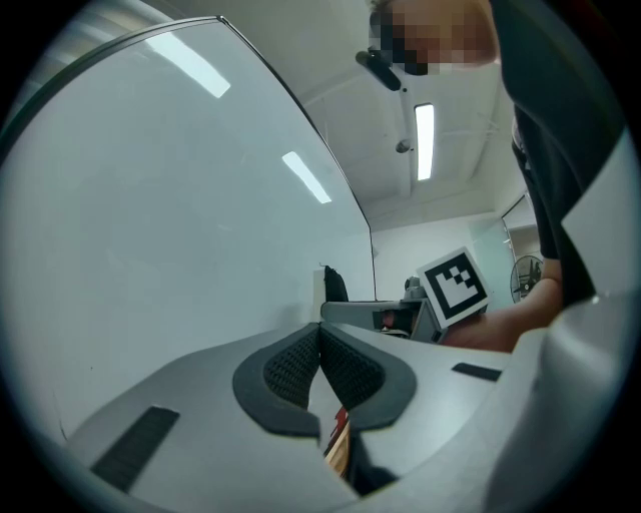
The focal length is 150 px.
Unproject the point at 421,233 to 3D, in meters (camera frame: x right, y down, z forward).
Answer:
(2.348, -0.485, 3.125)

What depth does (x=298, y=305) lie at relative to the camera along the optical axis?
22.0 cm

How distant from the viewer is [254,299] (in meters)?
0.152

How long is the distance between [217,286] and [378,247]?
12.166 ft

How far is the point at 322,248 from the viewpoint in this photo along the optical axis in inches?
12.45

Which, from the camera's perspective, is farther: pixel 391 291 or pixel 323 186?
pixel 391 291

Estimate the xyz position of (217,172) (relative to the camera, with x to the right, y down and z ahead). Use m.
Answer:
(-0.102, -0.082, 0.123)

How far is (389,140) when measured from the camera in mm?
2106

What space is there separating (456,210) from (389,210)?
1683 mm

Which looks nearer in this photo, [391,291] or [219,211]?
[219,211]

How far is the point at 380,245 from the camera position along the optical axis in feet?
11.522

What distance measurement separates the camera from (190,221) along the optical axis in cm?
10.0

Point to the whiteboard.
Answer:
[149,200]

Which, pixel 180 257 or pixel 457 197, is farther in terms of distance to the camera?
pixel 457 197

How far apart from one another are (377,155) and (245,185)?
3126 millimetres

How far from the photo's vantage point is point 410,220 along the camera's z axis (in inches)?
131.93

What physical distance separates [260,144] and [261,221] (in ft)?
0.388

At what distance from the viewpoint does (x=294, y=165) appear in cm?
25.9
